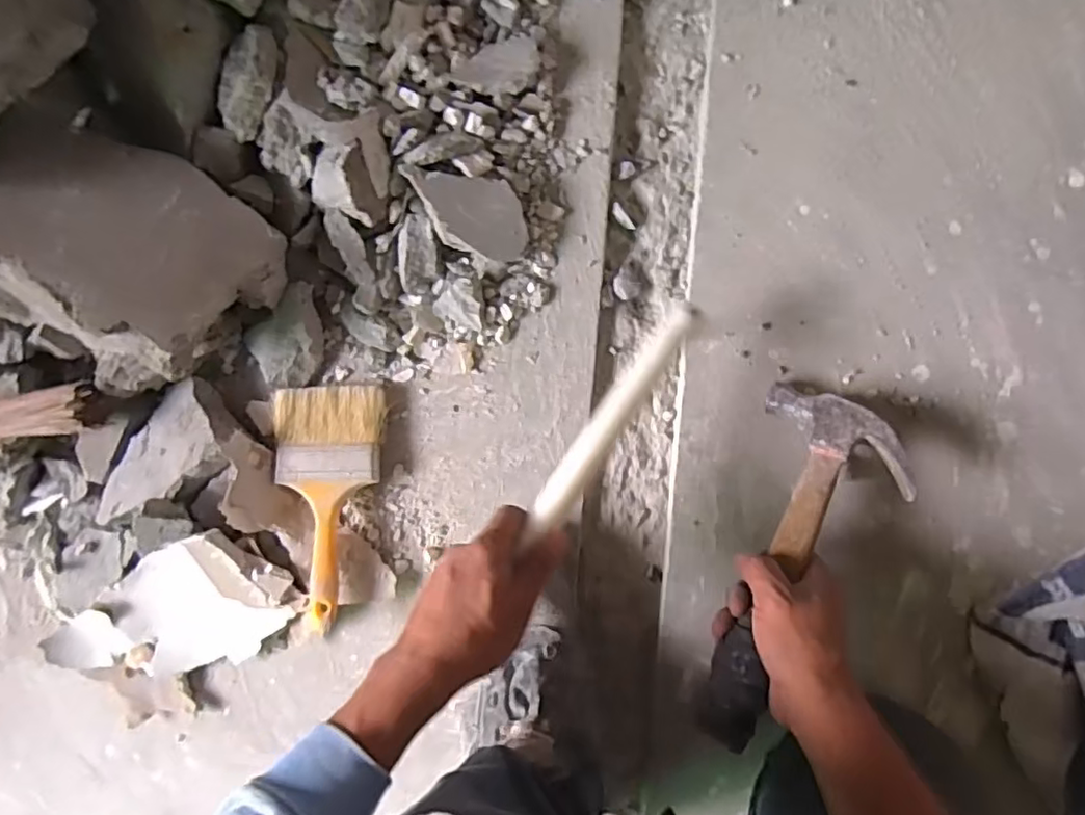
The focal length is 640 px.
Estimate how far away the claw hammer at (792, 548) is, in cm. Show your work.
Edge pixels: (823, 393), (741, 752)
Real span parallel to the image plane: about 27.6 cm
Span in the image = sqrt((823 - 741)^2 + (752 - 393)^2) = 368 px
Depth = focal length * real span / span in the image = 640 * 27.6 / 368 = 48.0 cm
